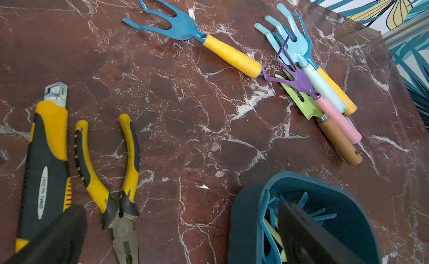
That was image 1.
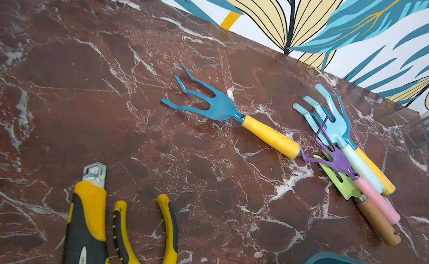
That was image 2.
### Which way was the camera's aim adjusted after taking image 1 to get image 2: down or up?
up

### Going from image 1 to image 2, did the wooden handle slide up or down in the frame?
down

